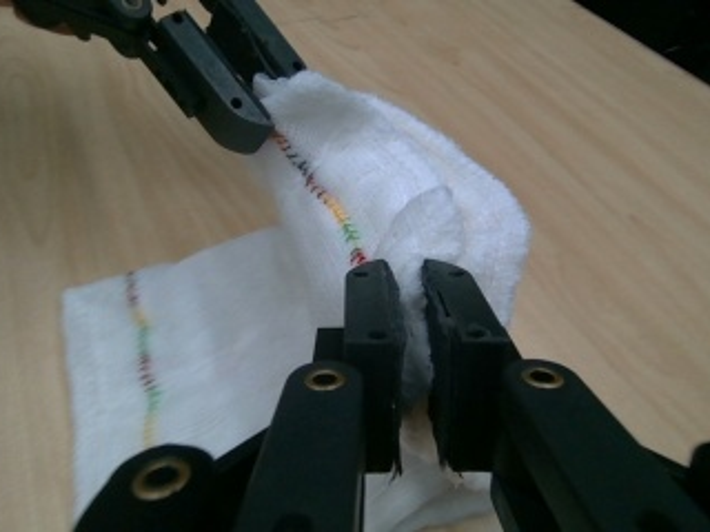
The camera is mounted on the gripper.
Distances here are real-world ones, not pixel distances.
Question: Kindly provide the distance between the point at (482,355) and the point at (276,351).
Answer: About 14.2 centimeters

Question: Please tell me the depth of the point at (482,355) as seen from the camera.
Answer: About 7.2 centimeters

Question: With the point at (316,406) as zero, what's the depth of the point at (686,311)?
Answer: About 17.3 centimeters

